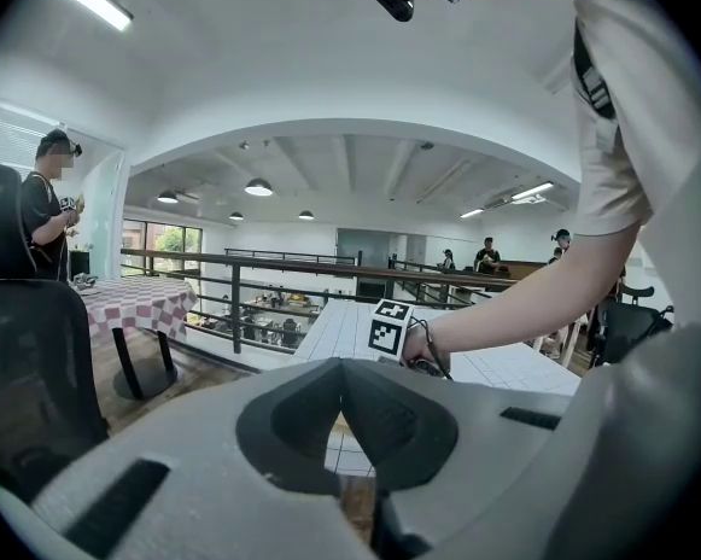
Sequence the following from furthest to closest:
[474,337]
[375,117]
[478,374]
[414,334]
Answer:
1. [375,117]
2. [478,374]
3. [414,334]
4. [474,337]

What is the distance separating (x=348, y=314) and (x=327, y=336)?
31.0 cm

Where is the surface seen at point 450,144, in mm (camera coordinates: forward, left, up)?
(1294, -925, 1209)

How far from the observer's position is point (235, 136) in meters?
1.29

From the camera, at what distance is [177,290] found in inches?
39.55

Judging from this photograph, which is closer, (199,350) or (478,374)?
(478,374)

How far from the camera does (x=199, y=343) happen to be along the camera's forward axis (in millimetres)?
1530

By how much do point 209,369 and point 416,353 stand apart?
1.89 m

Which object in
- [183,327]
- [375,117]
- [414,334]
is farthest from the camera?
[375,117]

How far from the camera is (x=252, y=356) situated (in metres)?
1.58

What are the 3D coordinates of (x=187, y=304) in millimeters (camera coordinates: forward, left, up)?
(1026, 1156, -195)

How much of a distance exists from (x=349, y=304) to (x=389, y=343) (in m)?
0.93

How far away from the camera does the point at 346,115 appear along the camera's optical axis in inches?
45.01

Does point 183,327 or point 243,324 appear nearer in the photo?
point 183,327

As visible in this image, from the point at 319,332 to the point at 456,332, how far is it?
59.0cm

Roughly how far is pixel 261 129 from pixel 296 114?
0.36 meters

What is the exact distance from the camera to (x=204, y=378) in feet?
3.99

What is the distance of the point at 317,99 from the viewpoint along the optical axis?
1.13 metres

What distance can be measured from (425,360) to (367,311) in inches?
31.46

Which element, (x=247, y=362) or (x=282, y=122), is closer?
(x=282, y=122)

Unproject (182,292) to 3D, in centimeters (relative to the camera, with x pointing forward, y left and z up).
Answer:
(97.8, 115.1, -10.5)

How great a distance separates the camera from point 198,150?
1.38 meters

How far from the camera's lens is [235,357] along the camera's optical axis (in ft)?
4.91
